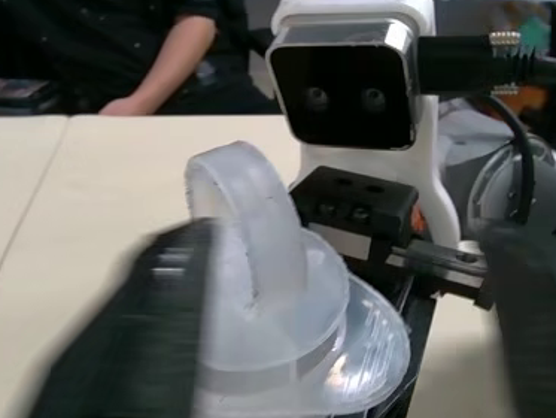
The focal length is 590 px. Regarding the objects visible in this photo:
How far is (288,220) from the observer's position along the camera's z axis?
0.108m

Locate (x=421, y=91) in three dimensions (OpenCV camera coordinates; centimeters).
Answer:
(4.2, -3.5, 17.3)

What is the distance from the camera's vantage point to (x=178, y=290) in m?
0.086

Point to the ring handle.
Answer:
(245, 226)

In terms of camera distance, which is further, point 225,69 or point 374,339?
point 225,69

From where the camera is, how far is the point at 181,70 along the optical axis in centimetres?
102.8

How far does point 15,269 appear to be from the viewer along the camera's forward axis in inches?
16.98

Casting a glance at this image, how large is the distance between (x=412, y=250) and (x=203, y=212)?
0.086 metres

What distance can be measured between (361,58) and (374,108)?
16 millimetres

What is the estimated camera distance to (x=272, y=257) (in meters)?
0.104

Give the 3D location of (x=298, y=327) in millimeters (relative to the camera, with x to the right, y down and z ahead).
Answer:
(4, 21, 105)

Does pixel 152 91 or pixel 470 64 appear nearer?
pixel 470 64

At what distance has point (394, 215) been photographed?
0.577 ft

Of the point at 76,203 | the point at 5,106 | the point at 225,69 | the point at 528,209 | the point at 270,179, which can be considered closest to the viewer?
the point at 270,179

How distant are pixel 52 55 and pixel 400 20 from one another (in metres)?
0.984

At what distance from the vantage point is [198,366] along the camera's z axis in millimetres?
85

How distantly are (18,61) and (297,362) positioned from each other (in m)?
1.100

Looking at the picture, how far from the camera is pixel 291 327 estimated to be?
10.5cm
